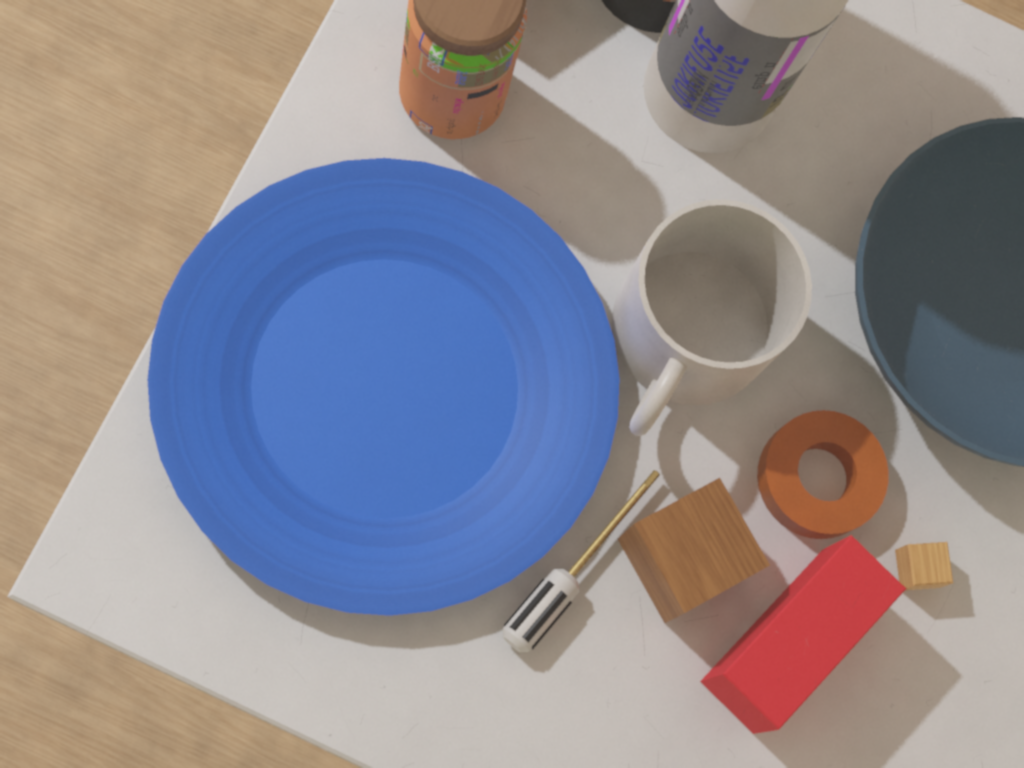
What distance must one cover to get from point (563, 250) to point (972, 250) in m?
0.236

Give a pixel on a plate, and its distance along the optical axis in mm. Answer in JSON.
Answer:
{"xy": [383, 386], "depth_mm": 901}

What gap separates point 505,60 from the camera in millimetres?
855

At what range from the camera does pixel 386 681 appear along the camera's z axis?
86.9 cm

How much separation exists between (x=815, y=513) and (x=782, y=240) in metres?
0.145

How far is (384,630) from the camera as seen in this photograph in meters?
0.875

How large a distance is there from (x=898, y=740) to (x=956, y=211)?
295 mm

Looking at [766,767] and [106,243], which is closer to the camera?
[766,767]

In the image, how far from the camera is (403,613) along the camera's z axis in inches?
33.77

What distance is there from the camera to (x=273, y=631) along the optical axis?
86.9cm

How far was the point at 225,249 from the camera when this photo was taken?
896 millimetres

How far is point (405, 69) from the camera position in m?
0.896

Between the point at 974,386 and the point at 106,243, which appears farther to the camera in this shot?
the point at 106,243

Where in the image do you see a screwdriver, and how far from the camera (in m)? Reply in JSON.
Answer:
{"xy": [559, 588], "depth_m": 0.872}

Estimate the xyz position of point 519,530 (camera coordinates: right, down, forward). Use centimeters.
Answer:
(0.4, 7.6, 88.0)

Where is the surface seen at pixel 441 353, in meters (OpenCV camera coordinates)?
(-0.038, -0.016, 0.909)

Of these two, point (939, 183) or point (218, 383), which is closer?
point (218, 383)

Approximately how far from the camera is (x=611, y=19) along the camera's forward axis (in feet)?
3.186
